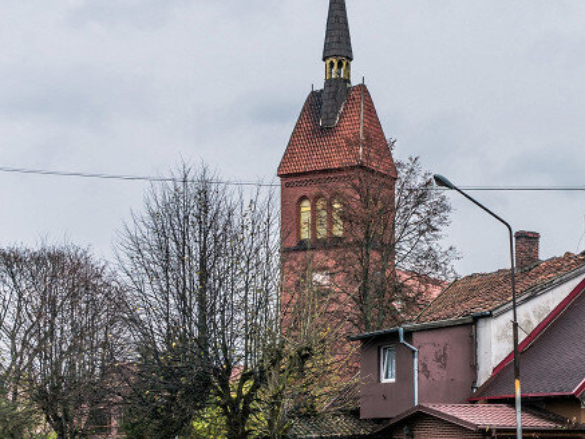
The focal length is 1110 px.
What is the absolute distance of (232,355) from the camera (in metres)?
29.6

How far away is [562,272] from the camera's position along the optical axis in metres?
32.6

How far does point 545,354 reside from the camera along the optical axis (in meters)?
29.8

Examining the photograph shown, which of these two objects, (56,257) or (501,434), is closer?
(501,434)

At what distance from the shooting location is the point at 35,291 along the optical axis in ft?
184

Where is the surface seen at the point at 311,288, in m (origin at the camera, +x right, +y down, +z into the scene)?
(0.50, 1.84, 29.50)

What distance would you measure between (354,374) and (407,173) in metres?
11.9

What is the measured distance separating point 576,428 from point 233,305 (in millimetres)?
9492

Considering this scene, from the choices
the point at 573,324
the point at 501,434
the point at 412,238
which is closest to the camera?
the point at 501,434

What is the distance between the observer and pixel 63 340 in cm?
4673

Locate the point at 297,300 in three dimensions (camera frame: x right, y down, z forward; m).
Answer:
(0.15, 2.16, 29.57)

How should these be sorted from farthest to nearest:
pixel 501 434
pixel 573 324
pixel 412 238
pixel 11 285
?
pixel 11 285 → pixel 412 238 → pixel 573 324 → pixel 501 434

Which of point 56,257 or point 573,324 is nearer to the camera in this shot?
point 573,324

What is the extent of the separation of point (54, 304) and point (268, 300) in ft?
73.2

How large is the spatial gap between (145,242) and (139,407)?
463 cm

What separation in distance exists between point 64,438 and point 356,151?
2326cm

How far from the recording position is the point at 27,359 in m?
58.4

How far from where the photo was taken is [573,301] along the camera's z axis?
32319 mm

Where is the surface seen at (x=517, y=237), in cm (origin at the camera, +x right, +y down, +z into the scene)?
(801, 64, 3901)

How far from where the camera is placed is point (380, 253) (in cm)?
4969

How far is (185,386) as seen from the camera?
29130mm

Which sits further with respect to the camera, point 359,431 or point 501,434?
point 359,431

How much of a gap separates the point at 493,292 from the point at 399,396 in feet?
14.1
